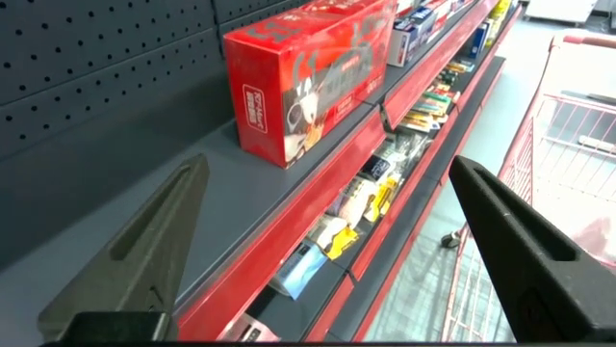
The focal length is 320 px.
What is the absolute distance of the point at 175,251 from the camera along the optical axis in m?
0.097

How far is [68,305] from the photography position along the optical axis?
0.068 metres

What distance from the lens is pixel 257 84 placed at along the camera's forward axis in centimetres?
28.9

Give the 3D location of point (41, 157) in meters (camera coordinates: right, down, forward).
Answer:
(-0.311, -0.026, 0.369)

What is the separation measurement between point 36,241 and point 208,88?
0.285m

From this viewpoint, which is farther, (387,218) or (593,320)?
(387,218)

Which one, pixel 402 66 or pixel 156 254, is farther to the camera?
pixel 402 66

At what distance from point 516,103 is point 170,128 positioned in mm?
2444

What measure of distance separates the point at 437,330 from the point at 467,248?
37.0cm

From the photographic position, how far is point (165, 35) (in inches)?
19.52

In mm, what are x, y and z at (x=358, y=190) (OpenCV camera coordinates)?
(128, 26, 808)

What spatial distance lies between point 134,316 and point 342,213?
2.450ft

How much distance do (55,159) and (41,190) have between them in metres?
0.051

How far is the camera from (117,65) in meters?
0.448

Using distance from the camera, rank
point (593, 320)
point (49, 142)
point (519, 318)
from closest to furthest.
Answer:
point (593, 320)
point (519, 318)
point (49, 142)

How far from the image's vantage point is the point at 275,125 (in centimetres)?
30.6

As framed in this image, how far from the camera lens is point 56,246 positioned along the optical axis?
283mm

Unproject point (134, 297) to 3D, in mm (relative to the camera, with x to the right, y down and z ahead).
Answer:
(-40, 27, 74)

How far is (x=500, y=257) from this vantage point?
9.6 cm

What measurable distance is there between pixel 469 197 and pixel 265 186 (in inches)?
9.20

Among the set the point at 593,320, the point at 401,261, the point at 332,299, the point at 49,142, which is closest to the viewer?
the point at 593,320

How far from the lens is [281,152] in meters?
0.325

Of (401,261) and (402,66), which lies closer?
(402,66)
